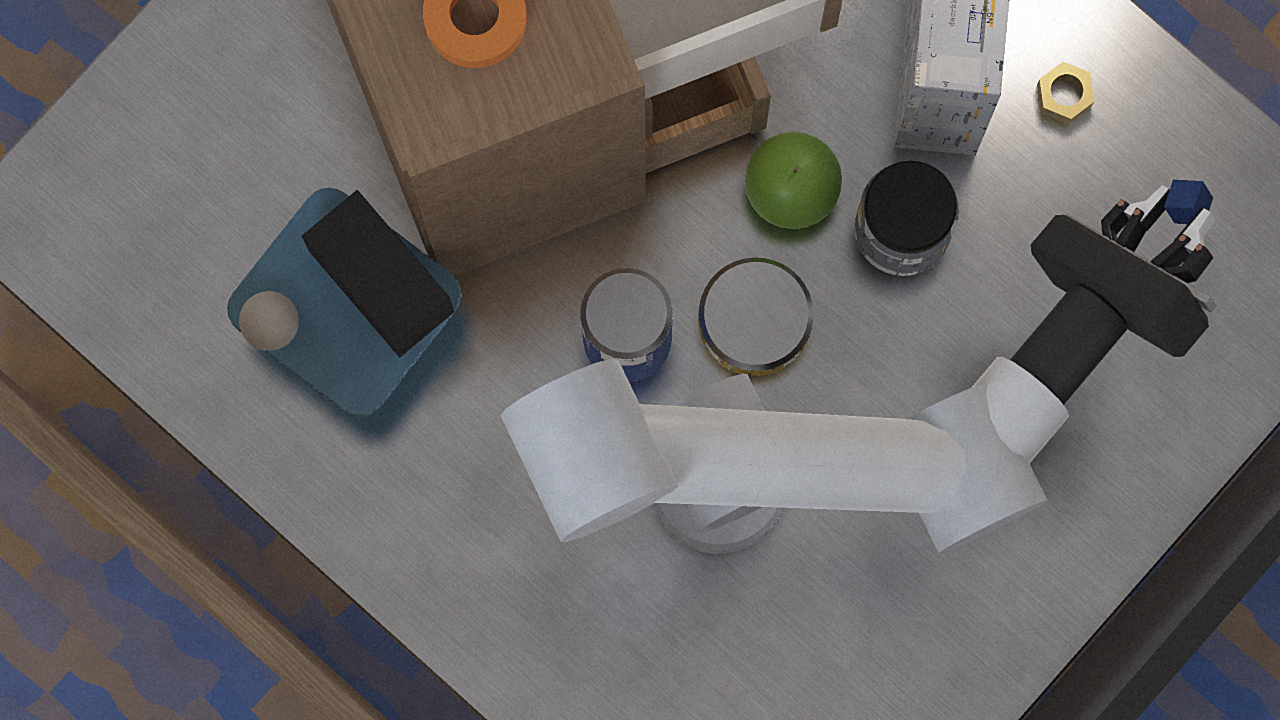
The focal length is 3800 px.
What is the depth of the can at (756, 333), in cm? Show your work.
Real size ≈ 8.7 cm
Endpoints: (756, 258), (756, 375)
Size in the image = 375 − 258 = 117 px
Distance from the camera = focal length × real size / size in the image = 3800 × 8.7 / 117 = 282.6 cm
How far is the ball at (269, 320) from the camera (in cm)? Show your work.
Real size ≈ 4.2 cm
Endpoints: (269, 291), (269, 350)
Size in the image = 350 − 291 = 59 px
Distance from the camera = focal length × real size / size in the image = 3800 × 4.2 / 59 = 270.5 cm
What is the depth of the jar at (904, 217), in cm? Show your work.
Real size ≈ 7.1 cm
Endpoints: (859, 204), (953, 231)
Size in the image = √((953 − 859)² + (231 − 204)²) = 98 px
Distance from the camera = focal length × real size / size in the image = 3800 × 7.1 / 98 = 275.3 cm
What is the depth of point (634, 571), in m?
2.809
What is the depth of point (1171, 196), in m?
2.478
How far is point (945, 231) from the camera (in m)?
2.749
